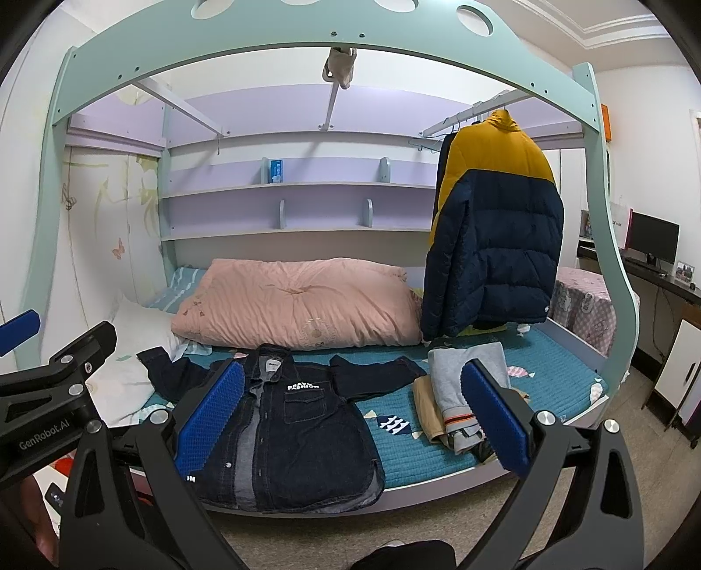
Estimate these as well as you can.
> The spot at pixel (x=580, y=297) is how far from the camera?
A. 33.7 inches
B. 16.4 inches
A
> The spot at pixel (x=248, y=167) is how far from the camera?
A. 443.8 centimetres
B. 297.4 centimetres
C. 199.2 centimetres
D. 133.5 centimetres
D
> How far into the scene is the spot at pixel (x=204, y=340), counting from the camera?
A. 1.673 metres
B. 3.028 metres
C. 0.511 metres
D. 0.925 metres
D
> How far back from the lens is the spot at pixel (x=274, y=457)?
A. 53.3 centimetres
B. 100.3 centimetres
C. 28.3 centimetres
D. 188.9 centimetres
A
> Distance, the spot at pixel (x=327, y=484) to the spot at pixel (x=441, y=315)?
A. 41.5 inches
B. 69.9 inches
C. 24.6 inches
C
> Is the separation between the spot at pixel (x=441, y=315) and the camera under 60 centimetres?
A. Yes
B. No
B
